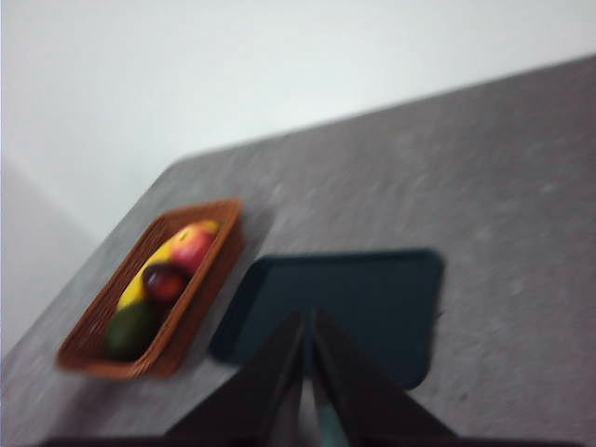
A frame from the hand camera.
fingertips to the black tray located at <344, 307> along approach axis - 12 inches
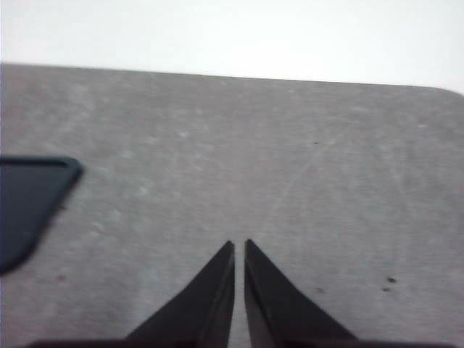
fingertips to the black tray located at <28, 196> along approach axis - 7 inches
